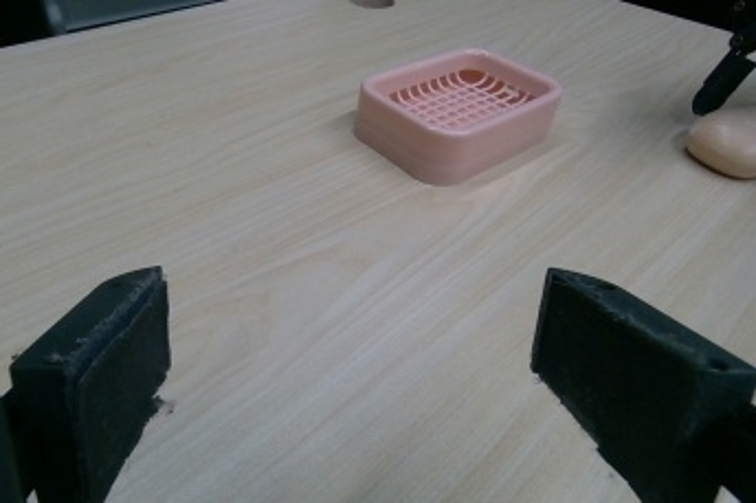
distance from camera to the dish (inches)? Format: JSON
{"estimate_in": 10.7}

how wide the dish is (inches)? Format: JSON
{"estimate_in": 5.2}

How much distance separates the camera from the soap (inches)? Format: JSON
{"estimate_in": 11.7}

